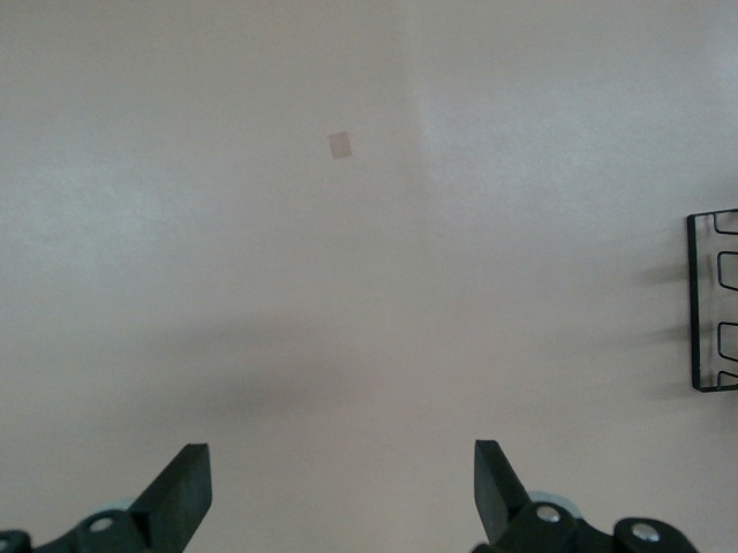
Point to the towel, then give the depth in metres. no towel in view
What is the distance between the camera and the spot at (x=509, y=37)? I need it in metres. 0.530
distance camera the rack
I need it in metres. 0.558
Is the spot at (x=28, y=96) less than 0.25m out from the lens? no
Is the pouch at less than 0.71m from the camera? pouch not visible
